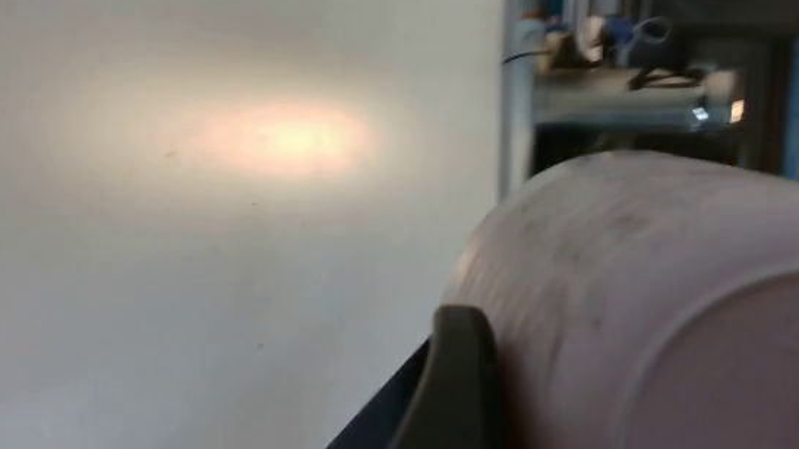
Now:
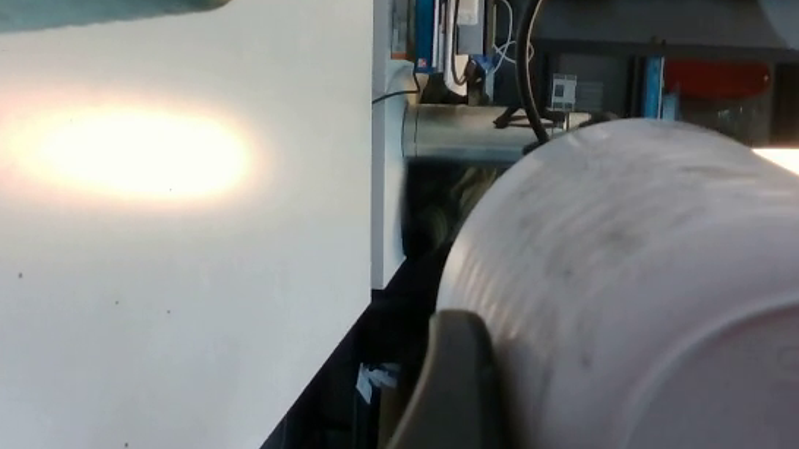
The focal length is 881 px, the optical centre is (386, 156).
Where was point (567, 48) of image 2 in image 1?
[706, 33]
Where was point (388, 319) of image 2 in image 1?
hidden
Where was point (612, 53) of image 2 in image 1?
[756, 35]
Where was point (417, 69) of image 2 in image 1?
[549, 29]
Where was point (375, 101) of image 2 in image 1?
[504, 62]
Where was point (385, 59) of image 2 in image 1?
[515, 20]
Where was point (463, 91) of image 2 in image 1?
[595, 55]
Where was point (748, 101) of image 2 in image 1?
out of view
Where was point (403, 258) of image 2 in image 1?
hidden
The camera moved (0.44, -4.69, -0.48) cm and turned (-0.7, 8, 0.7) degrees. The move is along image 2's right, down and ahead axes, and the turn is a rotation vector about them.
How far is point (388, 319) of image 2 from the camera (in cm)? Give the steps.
Same point in image 1: hidden, so can't triangulate
Estimated depth: about 149.3 cm
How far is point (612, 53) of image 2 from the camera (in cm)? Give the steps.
Same point in image 1: (756, 35)
Lens distortion: small
With the camera's turn undone = (756, 35) rotated by (0.7, -8, -0.7) degrees = (617, 26)
Disparity in y = 26 - 53 = -27 px
Pixels from centre = 26 - 156 = -130 px
Depth = (focal length * move down - pixels from centre * move ahead) / disparity = (881 * (-4.69) - (-130) * (-0.48)) / (-27) = (-4131.89 - 62.4) / (-27) = -4194.29 / (-27) = 155.3 cm
